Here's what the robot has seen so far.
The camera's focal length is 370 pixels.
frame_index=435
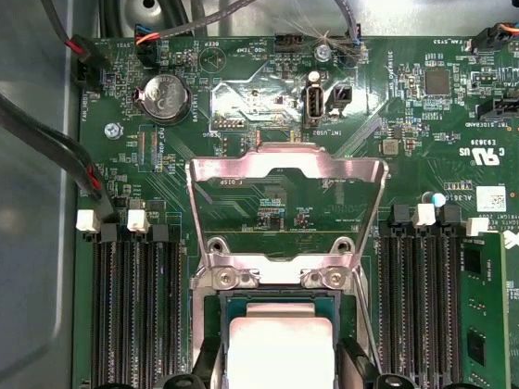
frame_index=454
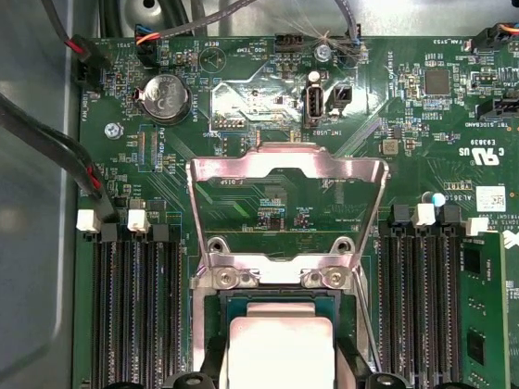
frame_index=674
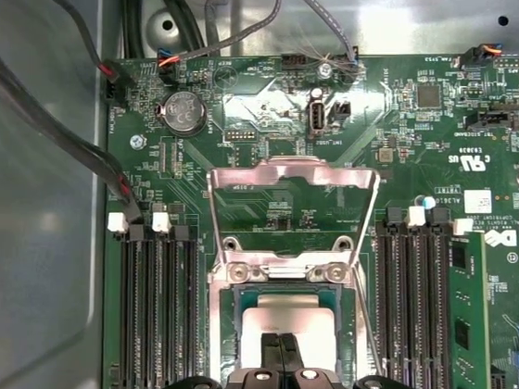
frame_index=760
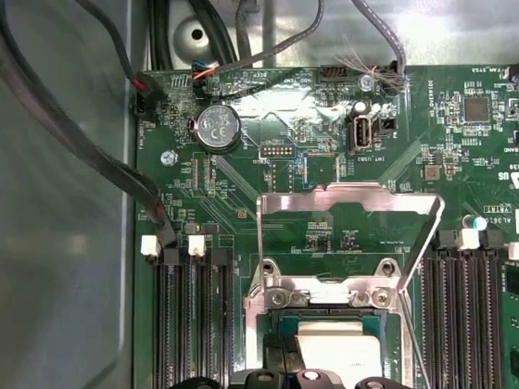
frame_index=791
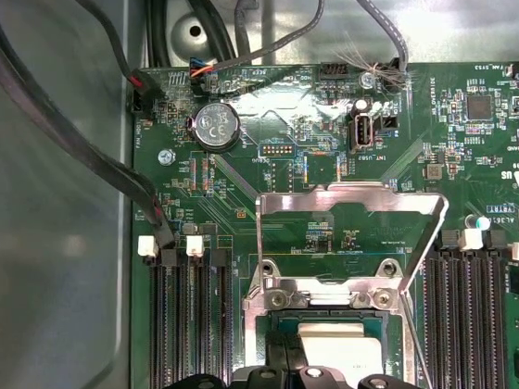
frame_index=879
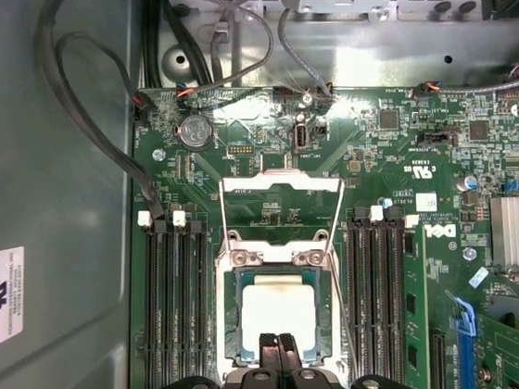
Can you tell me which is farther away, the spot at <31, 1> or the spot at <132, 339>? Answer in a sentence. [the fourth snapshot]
Of the spot at <31, 1> and the spot at <132, 339>, the one sitting further away is the spot at <132, 339>.

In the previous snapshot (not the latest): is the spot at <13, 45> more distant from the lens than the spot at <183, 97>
No

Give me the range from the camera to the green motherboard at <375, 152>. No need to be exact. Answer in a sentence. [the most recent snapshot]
The distance from the camera to the green motherboard at <375, 152> is 23 cm.

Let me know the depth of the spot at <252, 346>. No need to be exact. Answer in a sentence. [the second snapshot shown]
From the lens, the spot at <252, 346> is about 14 cm away.

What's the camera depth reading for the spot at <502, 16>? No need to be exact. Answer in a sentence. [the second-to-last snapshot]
The photo places the spot at <502, 16> at a depth of 18 cm.

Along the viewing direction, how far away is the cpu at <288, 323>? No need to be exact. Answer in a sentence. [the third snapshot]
The cpu at <288, 323> has a depth from the camera of 17 cm.

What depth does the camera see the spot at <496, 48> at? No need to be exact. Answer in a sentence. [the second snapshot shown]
Relative to the camera, the spot at <496, 48> sits at a depth of 16 cm.

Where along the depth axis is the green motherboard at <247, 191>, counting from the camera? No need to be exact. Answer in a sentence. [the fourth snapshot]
The camera is separated from the green motherboard at <247, 191> by 17 cm.

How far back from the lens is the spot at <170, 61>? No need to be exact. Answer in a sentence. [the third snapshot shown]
The photo places the spot at <170, 61> at a depth of 17 cm.

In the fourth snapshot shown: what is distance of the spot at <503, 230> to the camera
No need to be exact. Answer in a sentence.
The photo places the spot at <503, 230> at a depth of 17 cm.

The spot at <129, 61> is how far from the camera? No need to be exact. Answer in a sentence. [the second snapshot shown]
In camera coordinates, the spot at <129, 61> has a depth of 17 cm.

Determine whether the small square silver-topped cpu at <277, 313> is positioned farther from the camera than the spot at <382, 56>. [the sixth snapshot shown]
No

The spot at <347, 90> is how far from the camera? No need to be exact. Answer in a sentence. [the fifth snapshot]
The scene depth at the spot at <347, 90> is 17 cm.

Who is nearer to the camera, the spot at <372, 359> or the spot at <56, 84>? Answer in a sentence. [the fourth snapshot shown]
Comparing the spot at <372, 359> and the spot at <56, 84>, the smaller distance from the camera belongs to the spot at <56, 84>.

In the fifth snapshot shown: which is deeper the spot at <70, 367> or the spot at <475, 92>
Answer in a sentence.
Comparing the spot at <70, 367> with the spot at <475, 92>, the object at greater depth is the spot at <475, 92>.

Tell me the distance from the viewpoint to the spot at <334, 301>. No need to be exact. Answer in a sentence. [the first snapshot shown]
From where the picture was taken, the spot at <334, 301> is about 15 cm away.

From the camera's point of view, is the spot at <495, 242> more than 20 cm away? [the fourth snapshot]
No

